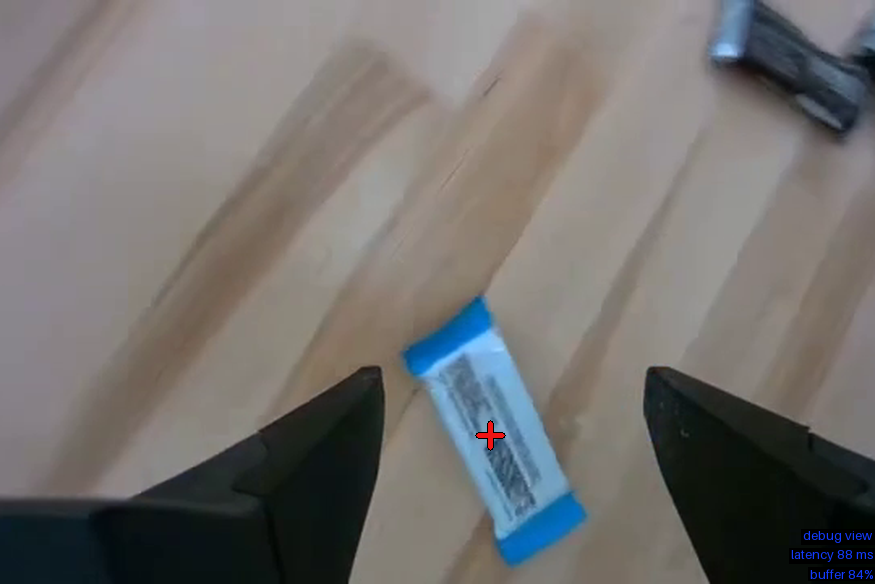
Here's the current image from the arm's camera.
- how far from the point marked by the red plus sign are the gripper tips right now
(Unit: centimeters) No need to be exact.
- 8 centimeters
